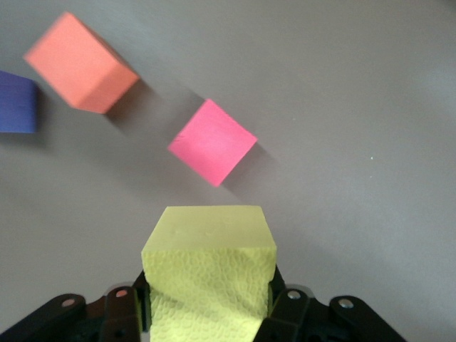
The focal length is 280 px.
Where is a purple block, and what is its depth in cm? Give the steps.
Pixel: (18, 90)
Edges: (18, 76), (18, 132)
Size in pixels = 132 - 76 = 56 px
True size: about 5.8 cm
Depth = focal length * true size / size in pixels = 280 * 5.8 / 56 = 29.0 cm
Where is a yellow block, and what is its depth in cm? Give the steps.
Pixel: (208, 256)
Edges: (145, 273), (273, 273)
Size in pixels = 273 - 145 = 128 px
True size: about 5.7 cm
Depth = focal length * true size / size in pixels = 280 * 5.7 / 128 = 12.5 cm
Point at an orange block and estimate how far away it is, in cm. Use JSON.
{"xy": [83, 69], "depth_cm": 25.3}
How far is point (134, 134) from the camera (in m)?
0.320
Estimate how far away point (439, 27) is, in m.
0.300
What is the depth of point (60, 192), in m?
0.331
